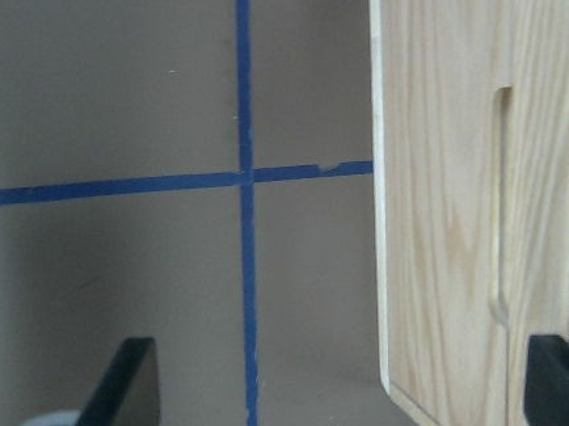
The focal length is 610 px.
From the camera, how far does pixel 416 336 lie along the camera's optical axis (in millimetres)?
400

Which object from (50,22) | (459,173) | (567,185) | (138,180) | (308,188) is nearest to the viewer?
(567,185)

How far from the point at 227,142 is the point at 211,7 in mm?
85

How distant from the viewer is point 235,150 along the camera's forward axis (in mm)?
405

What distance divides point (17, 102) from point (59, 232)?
0.081 metres

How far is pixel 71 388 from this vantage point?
15.78 inches

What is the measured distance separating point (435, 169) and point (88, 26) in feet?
0.730

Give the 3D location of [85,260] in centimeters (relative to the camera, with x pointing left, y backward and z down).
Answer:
(12.5, -38.9, 3.0)

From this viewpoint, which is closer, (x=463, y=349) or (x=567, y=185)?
(x=567, y=185)

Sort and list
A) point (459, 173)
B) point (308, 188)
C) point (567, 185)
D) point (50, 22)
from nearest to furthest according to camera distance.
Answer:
point (567, 185) → point (459, 173) → point (50, 22) → point (308, 188)

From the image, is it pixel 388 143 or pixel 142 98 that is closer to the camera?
pixel 142 98

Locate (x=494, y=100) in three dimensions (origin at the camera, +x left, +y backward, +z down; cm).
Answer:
(-10.4, -30.1, -5.6)

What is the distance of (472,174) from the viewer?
32.4 cm

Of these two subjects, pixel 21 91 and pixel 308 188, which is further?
pixel 308 188

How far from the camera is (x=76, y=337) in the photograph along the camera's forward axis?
396 mm

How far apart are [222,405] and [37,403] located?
0.398 feet

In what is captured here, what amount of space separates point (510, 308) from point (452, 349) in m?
0.064

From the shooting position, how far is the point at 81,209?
0.383 metres

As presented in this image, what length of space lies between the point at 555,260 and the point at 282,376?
0.234 m

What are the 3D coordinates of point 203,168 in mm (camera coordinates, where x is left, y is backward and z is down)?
(52, -401, -29)

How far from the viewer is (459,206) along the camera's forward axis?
339 millimetres

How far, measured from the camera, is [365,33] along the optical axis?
41.7cm

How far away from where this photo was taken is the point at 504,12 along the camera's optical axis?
288mm
